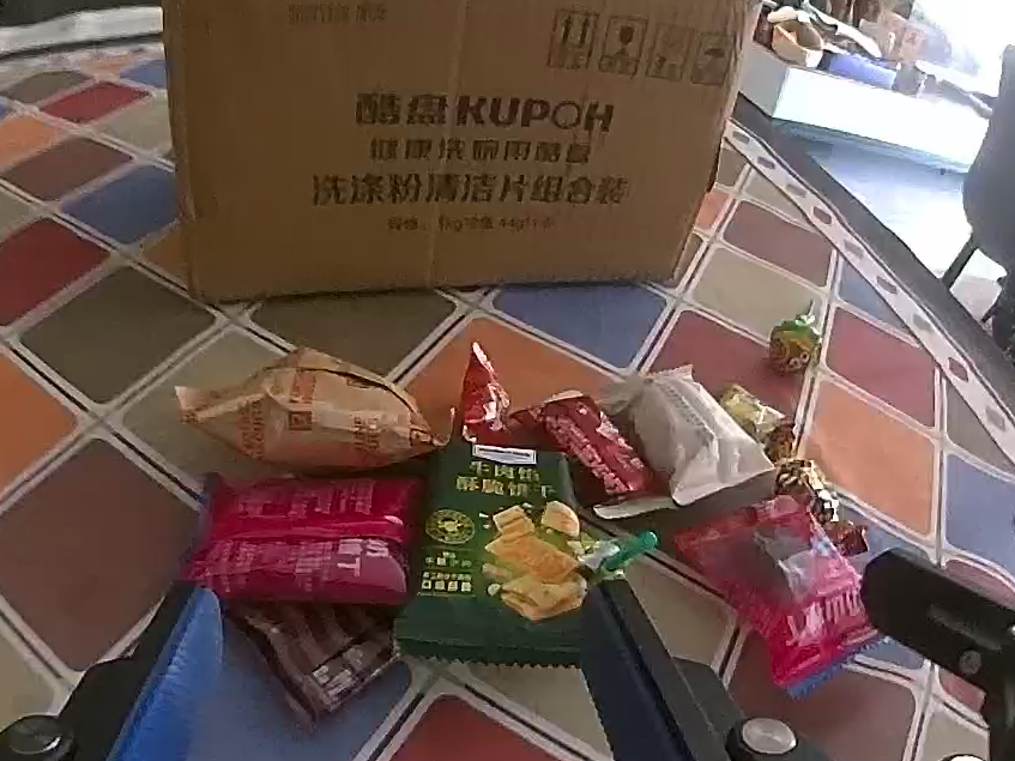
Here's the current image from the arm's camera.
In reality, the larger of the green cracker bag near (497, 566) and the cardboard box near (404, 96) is the cardboard box.
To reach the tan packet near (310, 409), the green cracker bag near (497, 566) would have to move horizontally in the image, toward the left.
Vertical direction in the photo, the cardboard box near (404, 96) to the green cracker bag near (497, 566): down.
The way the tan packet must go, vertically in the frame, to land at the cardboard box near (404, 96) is up.
